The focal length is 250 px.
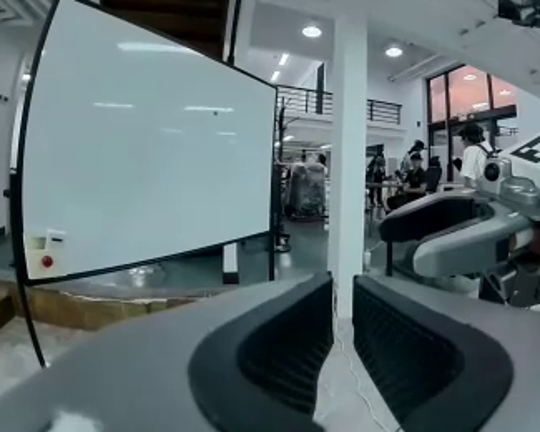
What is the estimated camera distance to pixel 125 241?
92.1 cm

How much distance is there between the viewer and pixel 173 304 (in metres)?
1.81

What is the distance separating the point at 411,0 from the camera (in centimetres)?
155.2

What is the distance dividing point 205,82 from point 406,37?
2231mm

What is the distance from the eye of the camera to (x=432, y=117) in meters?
4.59

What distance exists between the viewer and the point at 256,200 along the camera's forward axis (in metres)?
1.45

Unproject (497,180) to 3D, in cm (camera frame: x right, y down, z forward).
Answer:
(20.4, -2.2, 16.7)

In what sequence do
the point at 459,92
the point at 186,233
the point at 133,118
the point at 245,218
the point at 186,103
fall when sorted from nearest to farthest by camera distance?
1. the point at 133,118
2. the point at 186,103
3. the point at 186,233
4. the point at 245,218
5. the point at 459,92

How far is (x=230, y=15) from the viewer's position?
6.363 ft

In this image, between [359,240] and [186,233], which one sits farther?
[359,240]

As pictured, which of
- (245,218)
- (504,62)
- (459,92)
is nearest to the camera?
(245,218)

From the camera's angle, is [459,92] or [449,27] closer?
[449,27]

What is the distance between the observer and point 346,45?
1649 mm

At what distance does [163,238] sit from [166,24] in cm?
230.8

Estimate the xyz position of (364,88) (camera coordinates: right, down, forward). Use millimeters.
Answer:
(732, -1011, 1722)

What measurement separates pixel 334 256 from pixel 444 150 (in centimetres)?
457.0

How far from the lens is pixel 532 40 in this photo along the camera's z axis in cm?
144.6

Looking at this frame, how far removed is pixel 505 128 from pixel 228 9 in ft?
18.38

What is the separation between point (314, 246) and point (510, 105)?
16.108ft

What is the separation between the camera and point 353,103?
1.74 m

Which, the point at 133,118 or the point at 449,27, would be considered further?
the point at 449,27

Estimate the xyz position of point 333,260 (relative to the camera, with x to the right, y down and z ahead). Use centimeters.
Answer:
(50.4, 37.5, 205.6)

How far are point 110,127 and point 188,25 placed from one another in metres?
2.07
